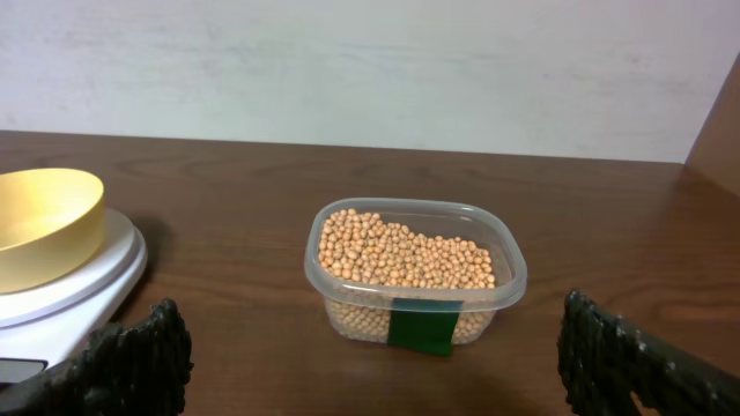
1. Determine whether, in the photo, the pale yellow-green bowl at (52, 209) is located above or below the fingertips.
above
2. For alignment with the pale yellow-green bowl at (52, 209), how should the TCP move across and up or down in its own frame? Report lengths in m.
left 0.275m, down 0.066m
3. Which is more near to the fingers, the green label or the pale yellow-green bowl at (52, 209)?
the green label
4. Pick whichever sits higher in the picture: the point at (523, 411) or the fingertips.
the fingertips
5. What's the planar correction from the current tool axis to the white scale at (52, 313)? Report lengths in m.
left 0.226m, down 0.110m
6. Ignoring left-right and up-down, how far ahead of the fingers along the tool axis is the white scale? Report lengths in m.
0.137m
